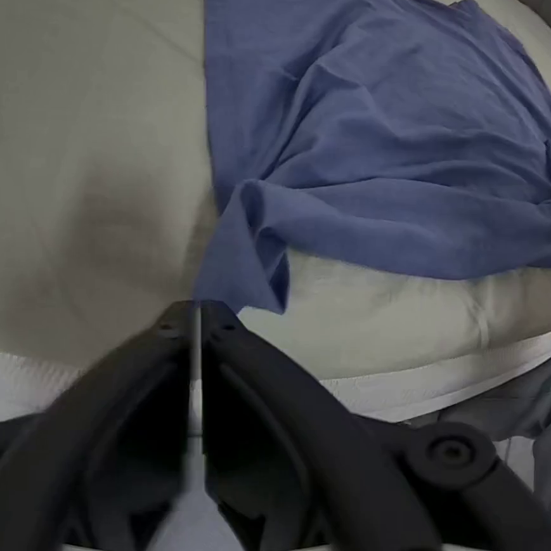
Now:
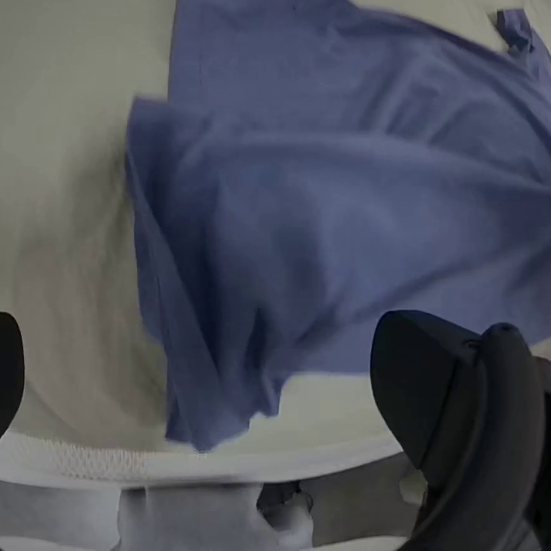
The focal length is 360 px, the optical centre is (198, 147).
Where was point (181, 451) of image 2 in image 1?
hidden
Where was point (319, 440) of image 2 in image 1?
[340, 360]
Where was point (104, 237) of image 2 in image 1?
[139, 162]
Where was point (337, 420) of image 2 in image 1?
[354, 340]
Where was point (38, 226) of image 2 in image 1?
[82, 151]
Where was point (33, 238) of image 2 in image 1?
[76, 160]
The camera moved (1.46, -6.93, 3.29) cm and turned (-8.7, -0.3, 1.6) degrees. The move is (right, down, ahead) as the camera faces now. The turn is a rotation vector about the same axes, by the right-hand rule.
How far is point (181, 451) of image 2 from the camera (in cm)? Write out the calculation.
Match in image 1: hidden, so can't triangulate
Depth by eye ≈ 13.5 cm
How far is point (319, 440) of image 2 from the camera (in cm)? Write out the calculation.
Match in image 1: (340, 360)
Lens distortion: too large to triangulate
Depth by eye ≈ 14.1 cm
